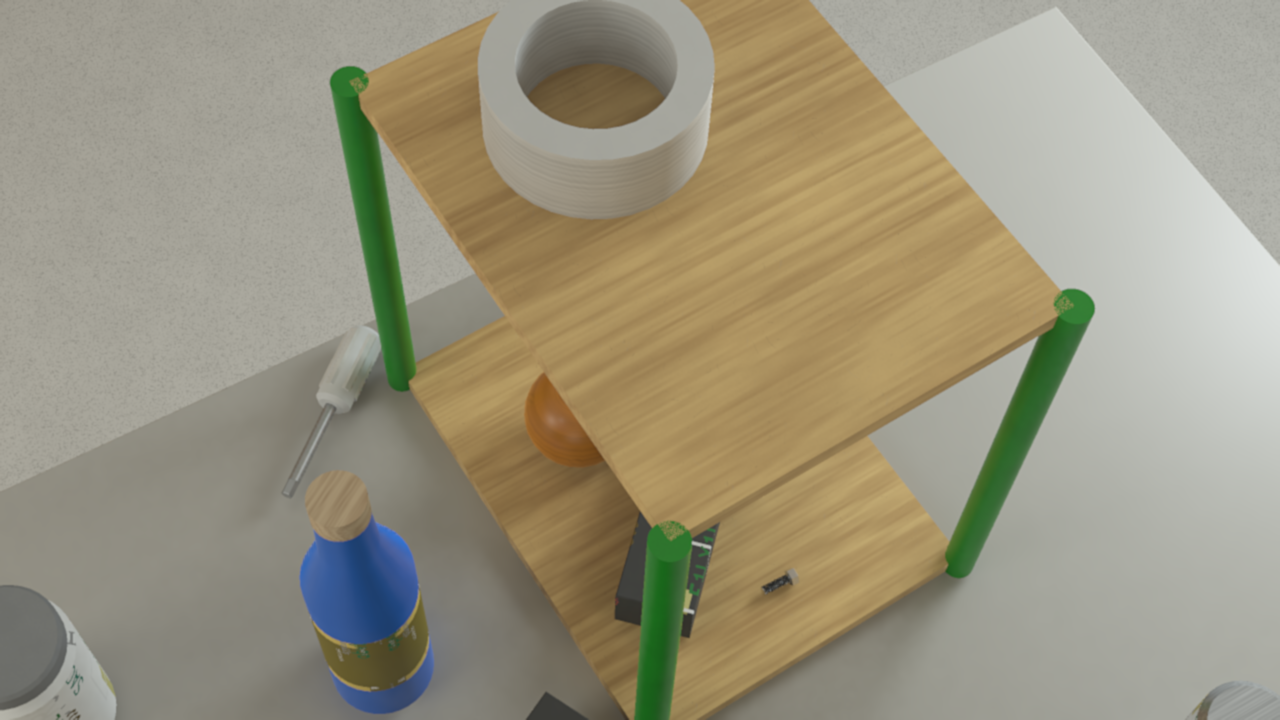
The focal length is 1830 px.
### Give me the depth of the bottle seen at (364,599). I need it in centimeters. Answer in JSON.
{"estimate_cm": 92.7}

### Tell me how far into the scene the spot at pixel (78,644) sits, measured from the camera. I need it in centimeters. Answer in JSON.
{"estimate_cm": 97.6}

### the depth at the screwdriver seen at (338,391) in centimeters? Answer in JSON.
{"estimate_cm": 113.6}

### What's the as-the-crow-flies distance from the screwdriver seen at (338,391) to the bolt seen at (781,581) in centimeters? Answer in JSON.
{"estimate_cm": 29.8}

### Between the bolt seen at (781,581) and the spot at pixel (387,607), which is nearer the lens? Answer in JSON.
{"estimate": "spot at pixel (387,607)"}

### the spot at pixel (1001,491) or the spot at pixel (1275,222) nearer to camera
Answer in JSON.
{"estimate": "spot at pixel (1001,491)"}

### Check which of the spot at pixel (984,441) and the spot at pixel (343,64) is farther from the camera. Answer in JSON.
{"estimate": "spot at pixel (343,64)"}

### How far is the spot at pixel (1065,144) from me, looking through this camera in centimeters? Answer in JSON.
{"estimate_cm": 127.3}

